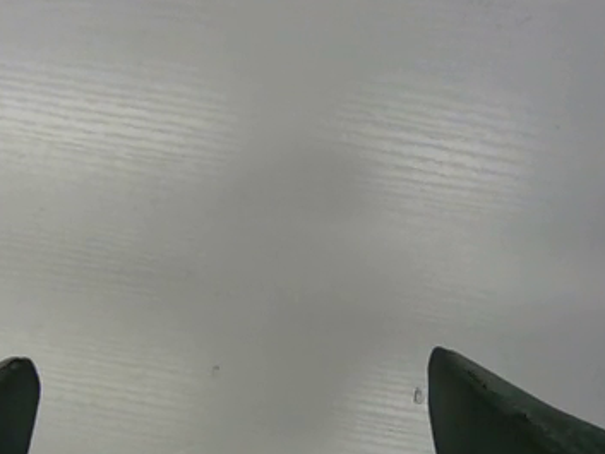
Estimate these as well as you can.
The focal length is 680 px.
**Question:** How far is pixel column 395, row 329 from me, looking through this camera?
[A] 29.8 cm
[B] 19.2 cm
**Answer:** [A]

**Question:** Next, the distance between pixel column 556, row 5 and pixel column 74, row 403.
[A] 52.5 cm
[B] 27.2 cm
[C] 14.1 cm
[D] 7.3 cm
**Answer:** [B]

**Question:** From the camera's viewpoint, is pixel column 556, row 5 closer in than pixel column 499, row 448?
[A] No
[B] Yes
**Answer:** [A]

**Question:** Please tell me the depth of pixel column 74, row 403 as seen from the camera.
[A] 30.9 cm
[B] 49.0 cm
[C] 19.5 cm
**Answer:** [A]

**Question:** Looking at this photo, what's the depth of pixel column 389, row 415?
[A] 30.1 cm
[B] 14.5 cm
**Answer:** [A]

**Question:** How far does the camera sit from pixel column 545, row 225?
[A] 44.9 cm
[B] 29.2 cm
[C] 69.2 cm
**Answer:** [B]

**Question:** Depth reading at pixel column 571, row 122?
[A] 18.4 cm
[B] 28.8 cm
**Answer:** [B]

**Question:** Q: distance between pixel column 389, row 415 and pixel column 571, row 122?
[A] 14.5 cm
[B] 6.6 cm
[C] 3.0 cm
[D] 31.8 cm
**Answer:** [A]

